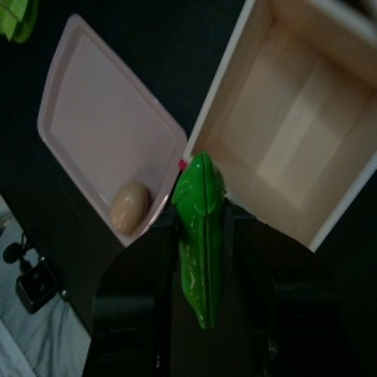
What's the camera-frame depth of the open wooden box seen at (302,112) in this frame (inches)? 9.1 in
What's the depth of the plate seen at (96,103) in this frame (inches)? 12.9 in
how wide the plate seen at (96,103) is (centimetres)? 23.7 cm
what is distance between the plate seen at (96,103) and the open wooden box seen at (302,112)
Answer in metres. 0.267 m
